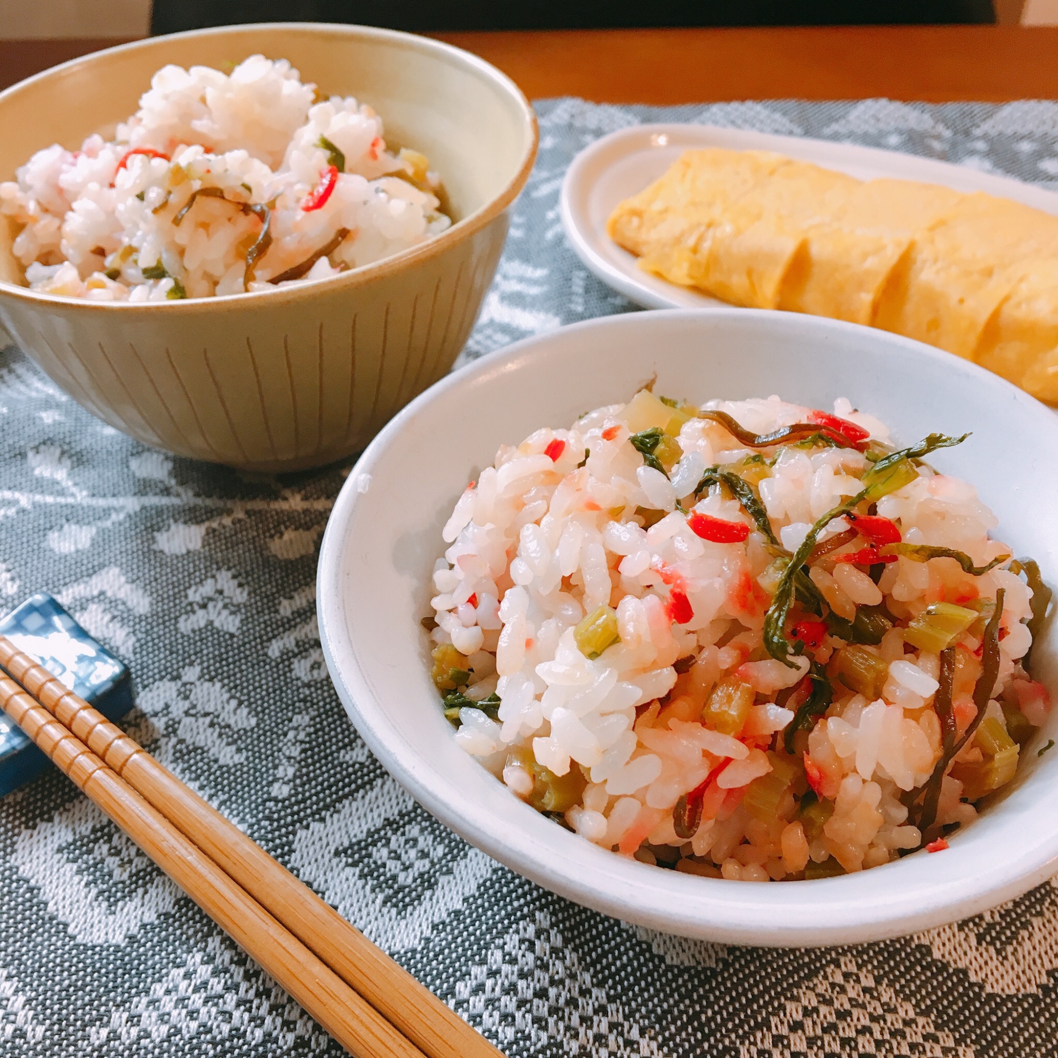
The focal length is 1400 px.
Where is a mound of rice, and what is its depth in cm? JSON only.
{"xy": [736, 635], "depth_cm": 21.7}
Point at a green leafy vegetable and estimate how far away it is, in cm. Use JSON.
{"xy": [973, 723], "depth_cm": 21.0}
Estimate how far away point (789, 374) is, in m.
0.267
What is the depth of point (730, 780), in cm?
20.6
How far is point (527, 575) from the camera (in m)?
0.224
